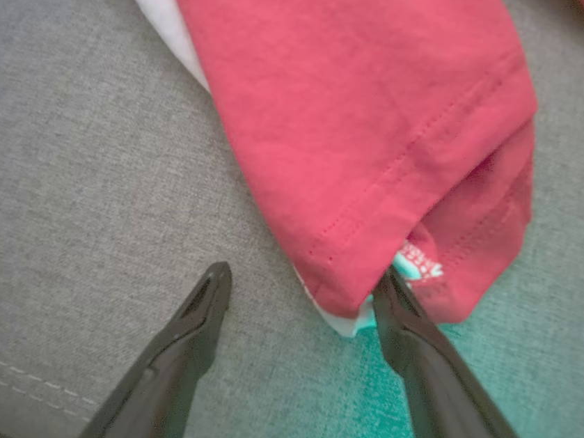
1. Compare the depth of the surface at (554, 31) and the surface at (39, 85). Which is farther? Format: JSON
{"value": "surface at (554, 31)"}
2. What is the Euclidean distance between the surface at (39, 85) and the surface at (54, 83) in millimeters? Format: JSON
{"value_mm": 5}
3. The surface at (444, 251): more than 80 millimetres from the lens or not? Format: JSON
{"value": true}
